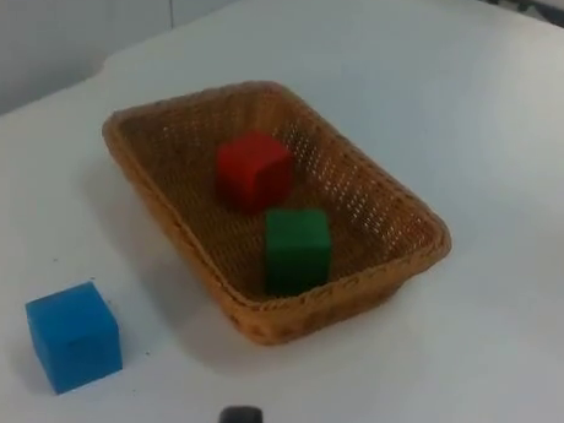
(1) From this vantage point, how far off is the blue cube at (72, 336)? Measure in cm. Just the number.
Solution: 49.5
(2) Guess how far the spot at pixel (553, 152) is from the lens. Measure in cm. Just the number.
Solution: 80.3
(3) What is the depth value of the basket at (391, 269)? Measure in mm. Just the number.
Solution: 549
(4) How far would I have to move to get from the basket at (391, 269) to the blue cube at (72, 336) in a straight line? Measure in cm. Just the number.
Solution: 23.0
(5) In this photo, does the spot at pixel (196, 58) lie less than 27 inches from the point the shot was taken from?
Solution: nope
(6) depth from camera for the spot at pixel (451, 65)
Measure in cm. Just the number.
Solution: 95.1
